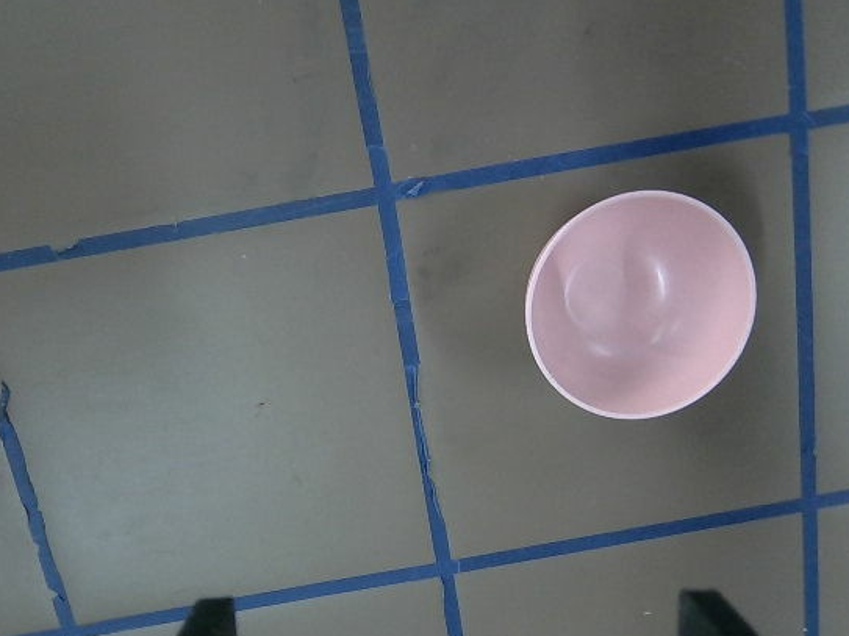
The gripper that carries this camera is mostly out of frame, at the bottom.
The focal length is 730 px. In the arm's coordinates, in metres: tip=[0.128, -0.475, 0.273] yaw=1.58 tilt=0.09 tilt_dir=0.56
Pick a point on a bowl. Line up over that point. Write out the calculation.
Bowl: pixel (641, 305)
Where the gripper would land: (401, 365)
Error right in the picture ~ 0.139 m
Error up in the picture ~ 0.034 m
Picture right, in the arm's axes = (cos(yaw), sin(yaw)) = (cos(1.58), sin(1.58)) = (-0.009, 1.000)
Picture up, in the arm's axes = (-sin(yaw), cos(yaw)) = (-1.000, -0.009)
Move = error right * picture right + error up * picture up = 0.139 * (-0.009, 1.000) + 0.034 * (-1.000, -0.009) = (-0.035, 0.139) m
Target = tip + move = (0.128, -0.475) + (-0.035, 0.139) = (0.093, -0.336) m
Distance to move = sqrt((-0.035)**2 + 0.139**2) = 0.143 m
Lined up to begin with (within 0.02 m)? 0.143 >= 0.02, so no
